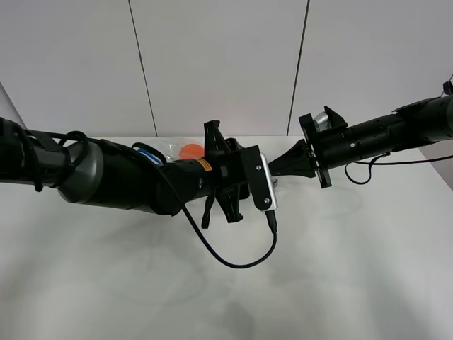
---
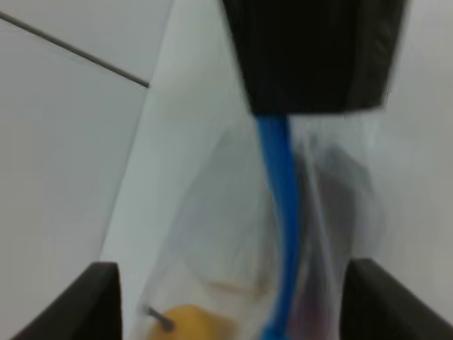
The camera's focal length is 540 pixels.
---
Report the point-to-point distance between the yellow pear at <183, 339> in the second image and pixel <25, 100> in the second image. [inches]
They're about 10.7 inches apart.
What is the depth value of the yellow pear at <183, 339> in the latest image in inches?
The camera is 10.9 inches from the yellow pear at <183, 339> in the latest image.
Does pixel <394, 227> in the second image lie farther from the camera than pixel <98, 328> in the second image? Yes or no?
Yes.
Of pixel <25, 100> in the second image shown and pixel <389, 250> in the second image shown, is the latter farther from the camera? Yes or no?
No.
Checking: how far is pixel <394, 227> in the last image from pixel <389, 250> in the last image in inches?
Around 0.5 inches.
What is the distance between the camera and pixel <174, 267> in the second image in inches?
Around 16.2 inches.
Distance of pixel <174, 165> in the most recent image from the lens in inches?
Somewhere near 18.0 inches.
